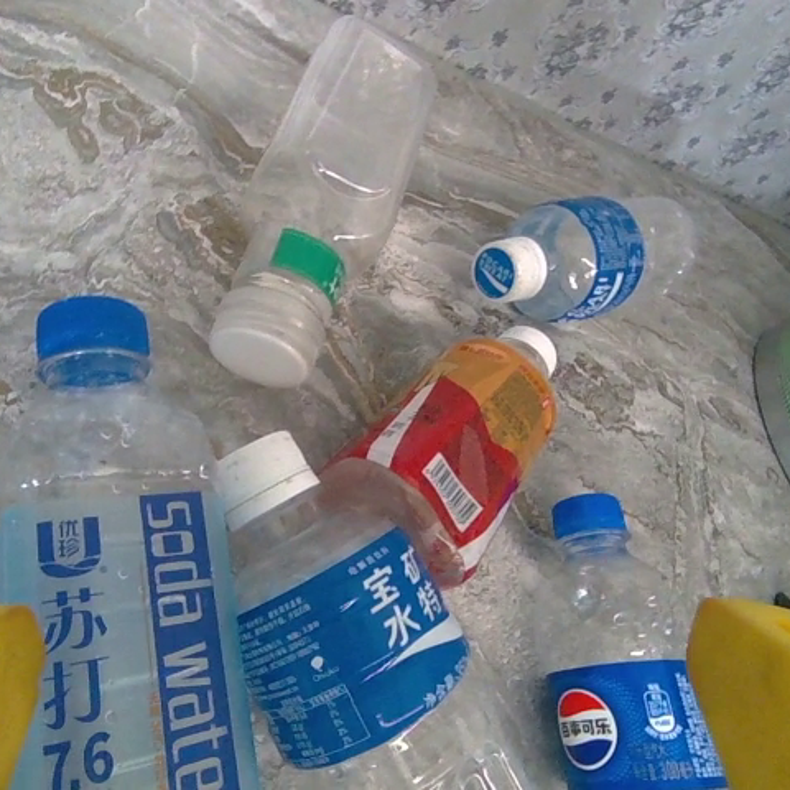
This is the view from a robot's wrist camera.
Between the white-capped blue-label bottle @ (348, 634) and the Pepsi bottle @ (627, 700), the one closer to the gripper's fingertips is the white-capped blue-label bottle.
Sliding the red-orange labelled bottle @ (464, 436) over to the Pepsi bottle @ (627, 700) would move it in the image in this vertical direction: down.
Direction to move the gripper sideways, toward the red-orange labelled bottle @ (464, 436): right.
